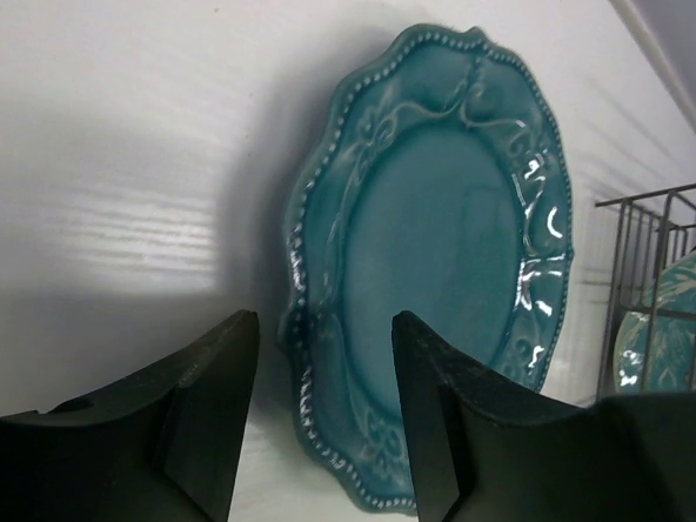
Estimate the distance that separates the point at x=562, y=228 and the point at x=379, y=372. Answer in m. 0.143 metres
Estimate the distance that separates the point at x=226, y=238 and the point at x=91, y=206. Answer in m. 0.037 metres
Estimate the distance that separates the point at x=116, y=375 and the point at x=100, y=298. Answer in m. 0.021 metres
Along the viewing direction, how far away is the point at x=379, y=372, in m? 0.180 metres
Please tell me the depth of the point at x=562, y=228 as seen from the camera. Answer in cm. 25.4 centimetres
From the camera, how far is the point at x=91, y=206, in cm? 11.1 centimetres
